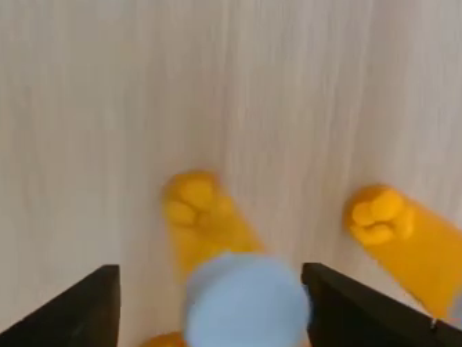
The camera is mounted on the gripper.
Hey, is the white cap at pixel (245, 318) within 34 mm of your fingertips right now?
=> yes
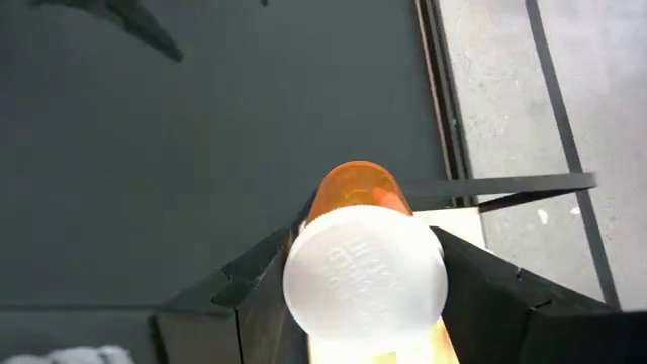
Hey, is the white cap at pixel (365, 274) within 40 mm of your fingertips right now?
=> yes
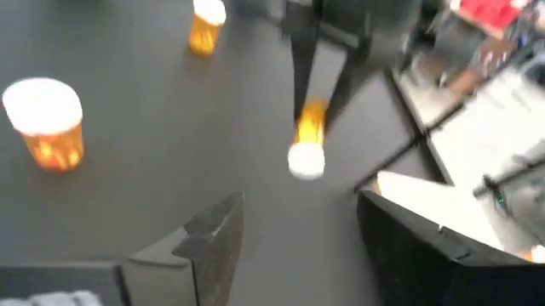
Hey, is the white round bottle cap at pixel (210, 15) within 220 mm of your fingertips right now?
=> no
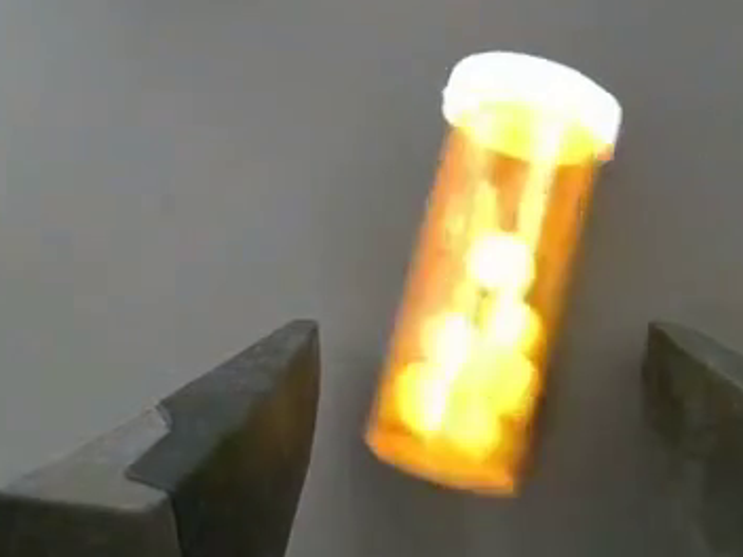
Hey, is the white cap at pixel (499, 77) within 20 mm of your fingertips right now?
=> no
